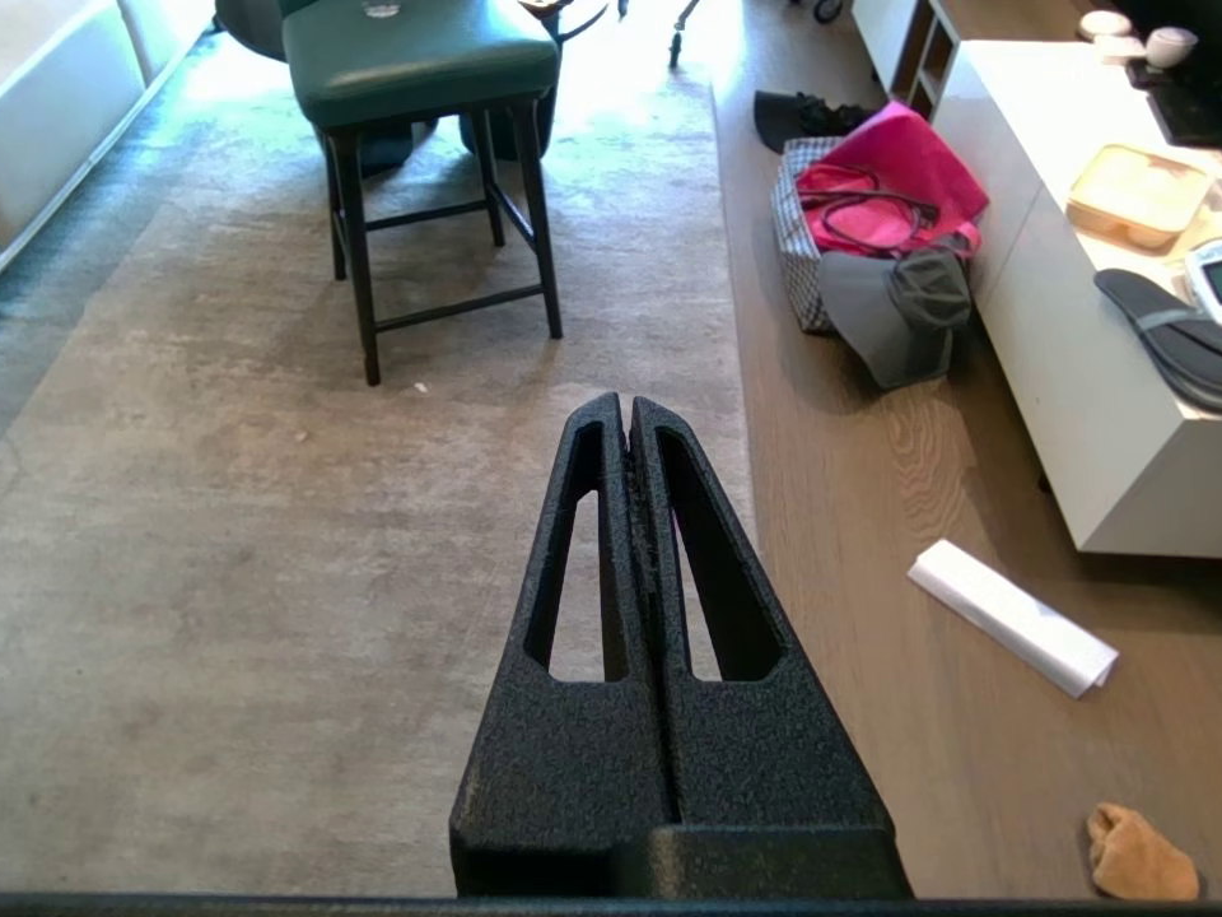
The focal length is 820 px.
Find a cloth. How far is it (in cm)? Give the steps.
Position in the image: (1143, 852)
Opposite edges: (1088, 852), (1183, 852)
Size in the image = 1183 - 1088 = 95 px
True size ≈ 12.0 cm
Distance = focal length * true size / size in the image = 820 * 12.0 / 95 = 103.6 cm
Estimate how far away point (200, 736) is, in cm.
119.7
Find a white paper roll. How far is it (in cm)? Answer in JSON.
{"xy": [1012, 615], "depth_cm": 127.9}
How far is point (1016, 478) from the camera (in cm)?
150.6
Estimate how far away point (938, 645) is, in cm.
128.2
